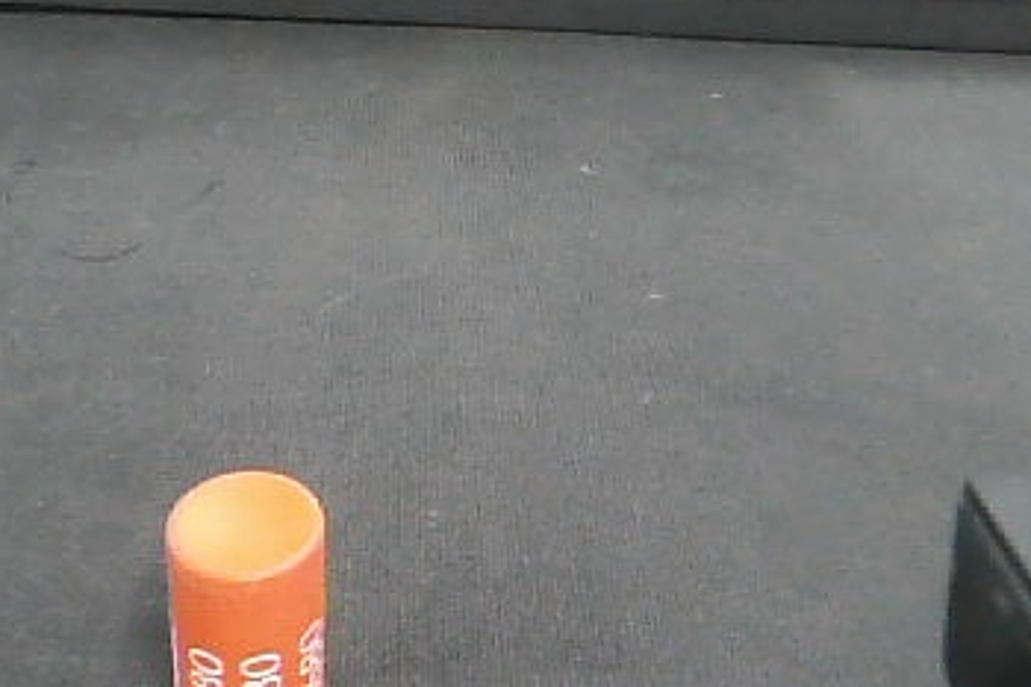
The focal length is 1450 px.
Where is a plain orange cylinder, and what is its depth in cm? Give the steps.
Location: (248, 526)
Edge pixels: (172, 620), (325, 620)
Size in pixels = 325 - 172 = 153 px
True size: about 4.4 cm
Depth = focal length * true size / size in pixels = 1450 * 4.4 / 153 = 41.7 cm
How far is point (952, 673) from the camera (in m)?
0.108
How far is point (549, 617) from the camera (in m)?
0.497
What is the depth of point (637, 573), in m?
0.517
